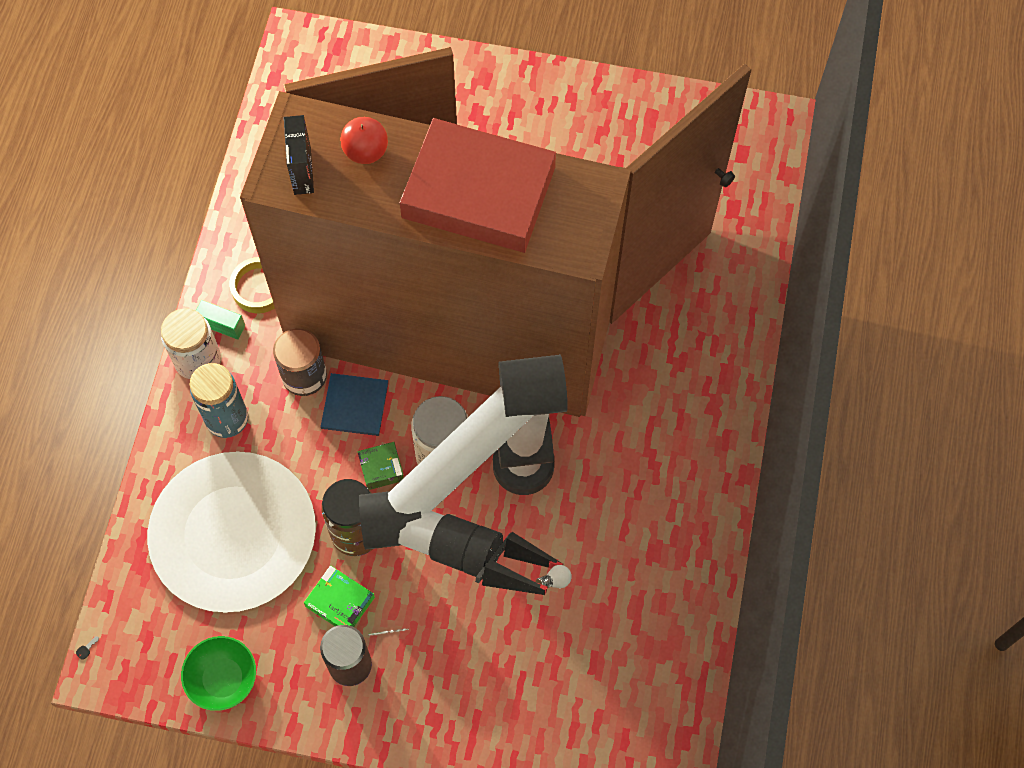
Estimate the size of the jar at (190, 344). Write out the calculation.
Physical size ~ 9.7 cm
Edges: (174, 311), (201, 365)
Apparent size = sqrt((201 - 174)**2 + (365 - 311)**2) = 60 px
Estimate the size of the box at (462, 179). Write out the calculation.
Physical size ~ 18.0 cm
Edges: (414, 166), (542, 203)
Apparent size = sqrt((542 - 414)**2 + (203 - 166)**2) = 133 px
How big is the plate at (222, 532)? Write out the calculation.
Physical size ~ 26.0 cm
Edges: (148, 532), (314, 532)
Apparent size = 314 - 148 = 166 px
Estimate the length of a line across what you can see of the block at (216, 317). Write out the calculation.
Physical size ~ 8.4 cm
Edges: (195, 310), (243, 328)
Apparent size = sqrt((243 - 195)**2 + (328 - 310)**2) = 51 px
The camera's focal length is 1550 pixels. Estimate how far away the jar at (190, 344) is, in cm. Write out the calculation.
Distance = focal length * physical size / apparent size = 1550 * 9.7 / 60 = 250.6 cm
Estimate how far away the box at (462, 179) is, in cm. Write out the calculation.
Distance = focal length * physical size / apparent size = 1550 * 18.0 / 133 = 209.8 cm
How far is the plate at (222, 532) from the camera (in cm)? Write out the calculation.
Distance = focal length * physical size / apparent size = 1550 * 26.0 / 166 = 242.8 cm
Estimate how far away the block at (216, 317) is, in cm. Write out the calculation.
Distance = focal length * physical size / apparent size = 1550 * 8.4 / 51 = 255.3 cm
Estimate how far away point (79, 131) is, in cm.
367.9
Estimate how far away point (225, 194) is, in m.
2.683
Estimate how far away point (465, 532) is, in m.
2.055
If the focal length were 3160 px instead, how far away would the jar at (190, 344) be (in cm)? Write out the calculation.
Distance = focal length * physical size / apparent size = 3160 * 9.7 / 60 = 510.9 cm
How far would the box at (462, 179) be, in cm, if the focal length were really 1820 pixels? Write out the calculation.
Distance = focal length * physical size / apparent size = 1820 * 18.0 / 133 = 246.3 cm
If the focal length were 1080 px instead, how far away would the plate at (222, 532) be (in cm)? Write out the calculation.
Distance = focal length * physical size / apparent size = 1080 * 26.0 / 166 = 169.2 cm
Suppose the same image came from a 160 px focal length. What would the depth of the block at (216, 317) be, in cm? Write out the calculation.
Distance = focal length * physical size / apparent size = 160 * 8.4 / 51 = 26.4 cm
